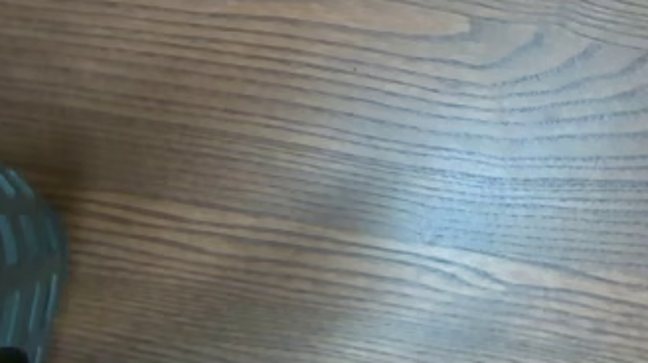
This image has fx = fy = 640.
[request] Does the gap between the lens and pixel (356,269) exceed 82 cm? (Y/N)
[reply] N
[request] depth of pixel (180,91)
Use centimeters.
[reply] 33.7
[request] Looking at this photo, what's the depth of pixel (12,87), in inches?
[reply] 13.3
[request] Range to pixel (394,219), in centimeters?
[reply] 33.5
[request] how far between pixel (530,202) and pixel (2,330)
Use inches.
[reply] 9.8
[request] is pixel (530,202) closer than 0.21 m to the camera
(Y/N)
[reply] N
